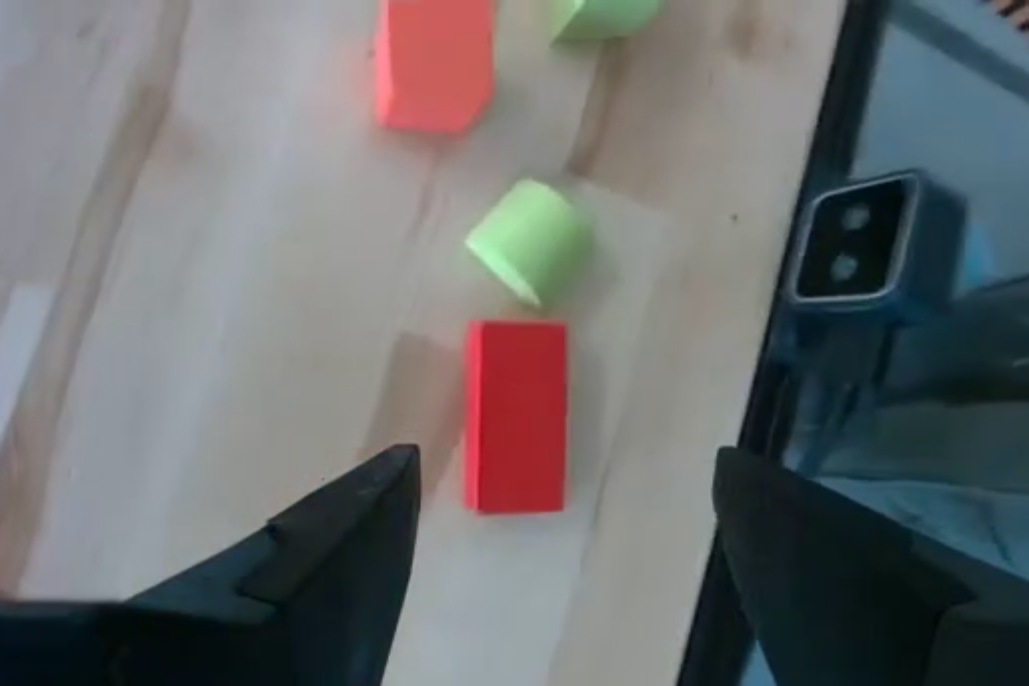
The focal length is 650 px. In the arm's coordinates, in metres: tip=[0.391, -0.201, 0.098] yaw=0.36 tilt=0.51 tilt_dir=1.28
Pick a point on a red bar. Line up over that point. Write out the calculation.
Red bar: at (517, 417)
Spot straight below the gripper: (451, 440)
Error right in the image ≈ 0.016 m
Error up in the image ≈ 0.009 m
Image right, in the arm's axes = (cos(yaw), sin(yaw)) = (cos(0.36), sin(0.36)) = (0.936, 0.352)
Image up, in the arm's axes = (-sin(yaw), cos(yaw)) = (-0.352, 0.936)
Move = error right * image right + error up * image up = 0.016 * (0.936, 0.352) + 0.009 * (-0.352, 0.936) = (0.012, 0.014) m
New position = tip + move = (0.391, -0.201) + (0.012, 0.014) = (0.403, -0.187) m
Distance to move = sqrt(0.012^2 + 0.014^2) = 0.018 m
Lined up to begin with (within 0.02 m)? 0.018 < 0.02, so yes
